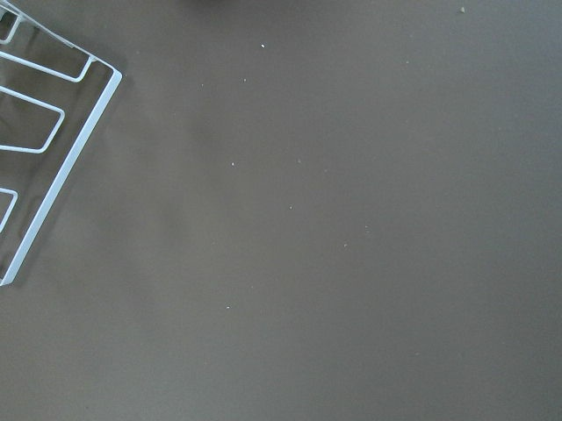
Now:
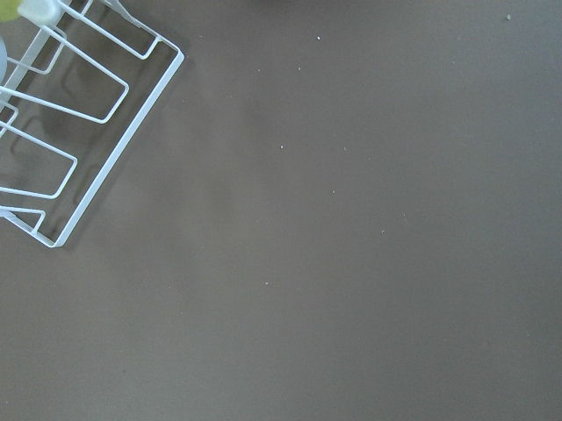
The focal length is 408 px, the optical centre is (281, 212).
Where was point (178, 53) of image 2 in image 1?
[114, 72]
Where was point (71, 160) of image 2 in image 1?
[11, 195]
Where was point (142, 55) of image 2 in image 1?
[76, 78]
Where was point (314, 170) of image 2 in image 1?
[268, 186]
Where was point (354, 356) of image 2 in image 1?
[322, 377]
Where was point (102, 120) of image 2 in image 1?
[39, 150]
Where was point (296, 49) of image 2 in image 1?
[240, 59]
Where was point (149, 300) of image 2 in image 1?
[106, 333]
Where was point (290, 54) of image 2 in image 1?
[233, 65]
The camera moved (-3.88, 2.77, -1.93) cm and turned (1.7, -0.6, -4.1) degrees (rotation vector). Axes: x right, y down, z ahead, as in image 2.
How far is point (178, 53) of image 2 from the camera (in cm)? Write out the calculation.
In image 1: (114, 72)
Lens distortion: small
With the camera's turn undone = (114, 72) rotated by (-1.7, 0.6, 4.1) degrees = (130, 75)
Disparity in x = 130 - 178 = -48 px
Pixels from centre = 130 - 281 = -151 px
Depth = (focal length × move right - pixels from centre × move ahead) / disparity = (408 × (-3.88) - (-151) × (-1.93)) / (-48) = (-1583.04 - 291.43) / (-48) = -1874.47 / (-48) = 39.1 cm
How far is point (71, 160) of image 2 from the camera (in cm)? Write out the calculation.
In image 1: (11, 195)
Lens distortion: small
With the camera's turn undone = (11, 195) rotated by (-1.7, 0.6, 4.1) degrees = (19, 188)
Disparity in x = 19 - 71 = -52 px
Pixels from centre = 19 - 281 = -262 px
Depth = (focal length × move right - pixels from centre × move ahead) / disparity = (408 × (-3.88) - (-262) × (-1.93)) / (-52) = (-1583.04 - 505.66) / (-52) = -2088.7 / (-52) = 40.2 cm
